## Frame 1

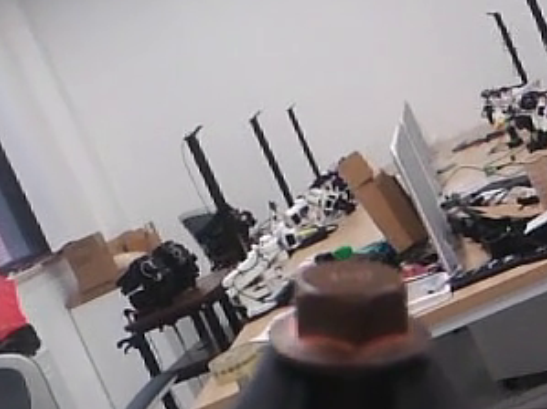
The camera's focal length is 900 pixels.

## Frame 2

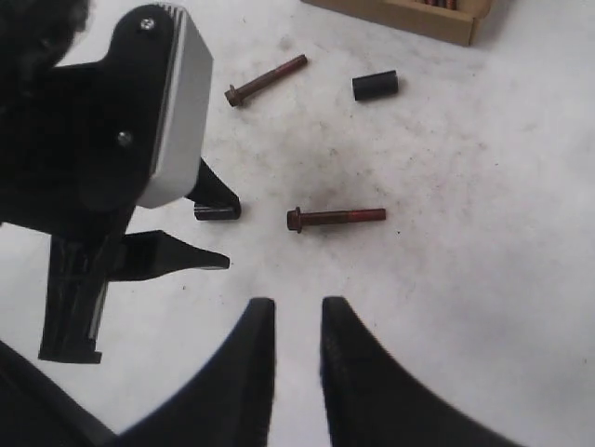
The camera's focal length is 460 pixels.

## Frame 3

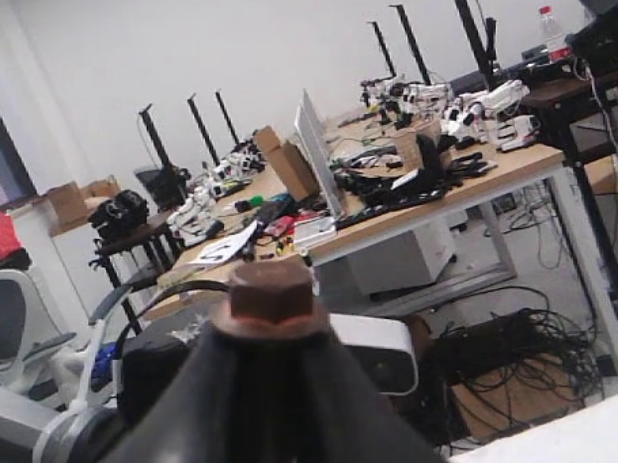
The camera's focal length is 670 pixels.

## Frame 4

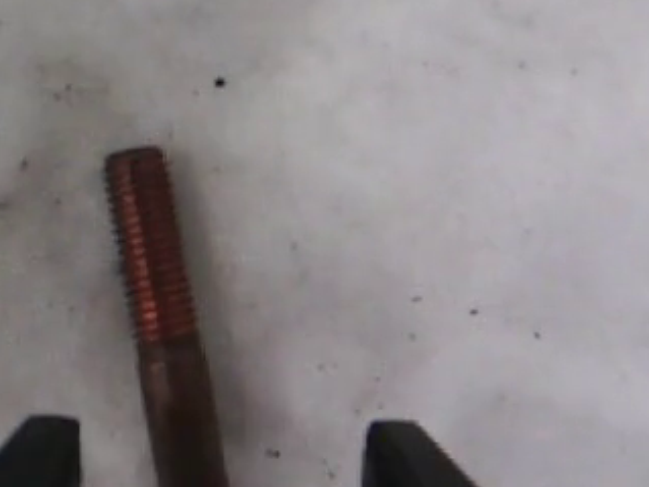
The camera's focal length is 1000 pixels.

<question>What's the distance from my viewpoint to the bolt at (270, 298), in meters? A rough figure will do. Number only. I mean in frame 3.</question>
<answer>0.1</answer>
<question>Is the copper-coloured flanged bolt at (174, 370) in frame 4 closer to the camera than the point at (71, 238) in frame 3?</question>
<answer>yes</answer>
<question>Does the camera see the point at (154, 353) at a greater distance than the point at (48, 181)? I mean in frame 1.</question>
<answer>no</answer>
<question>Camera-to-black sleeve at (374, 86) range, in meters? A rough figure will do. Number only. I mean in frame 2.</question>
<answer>0.3</answer>
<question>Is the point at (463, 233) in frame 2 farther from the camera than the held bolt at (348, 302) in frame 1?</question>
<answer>yes</answer>
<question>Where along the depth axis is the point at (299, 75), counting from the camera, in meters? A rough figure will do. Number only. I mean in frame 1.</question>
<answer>5.0</answer>
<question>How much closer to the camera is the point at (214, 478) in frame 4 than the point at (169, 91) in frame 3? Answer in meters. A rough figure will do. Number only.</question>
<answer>4.8</answer>
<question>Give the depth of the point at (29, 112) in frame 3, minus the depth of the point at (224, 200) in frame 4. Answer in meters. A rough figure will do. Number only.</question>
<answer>4.8</answer>
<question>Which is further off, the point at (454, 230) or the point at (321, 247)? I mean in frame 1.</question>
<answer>point at (321, 247)</answer>
